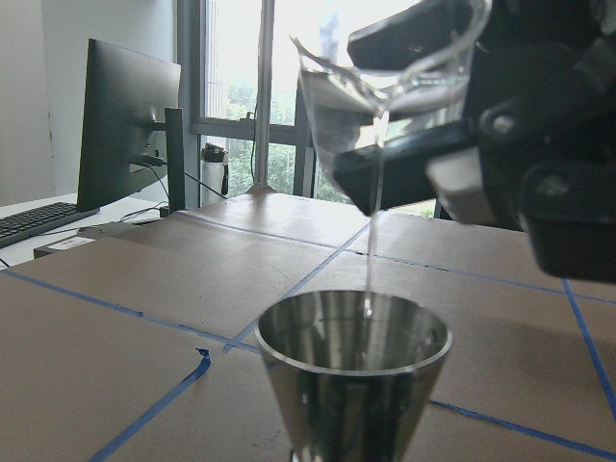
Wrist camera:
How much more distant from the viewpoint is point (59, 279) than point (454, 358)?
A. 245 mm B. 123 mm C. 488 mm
B. 123 mm
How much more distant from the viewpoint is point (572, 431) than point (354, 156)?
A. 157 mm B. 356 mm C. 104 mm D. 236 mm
D. 236 mm
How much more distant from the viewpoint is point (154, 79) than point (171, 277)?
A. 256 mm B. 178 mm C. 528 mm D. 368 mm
D. 368 mm
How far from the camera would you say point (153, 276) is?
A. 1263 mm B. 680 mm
B. 680 mm
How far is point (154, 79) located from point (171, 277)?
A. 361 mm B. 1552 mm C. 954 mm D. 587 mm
D. 587 mm
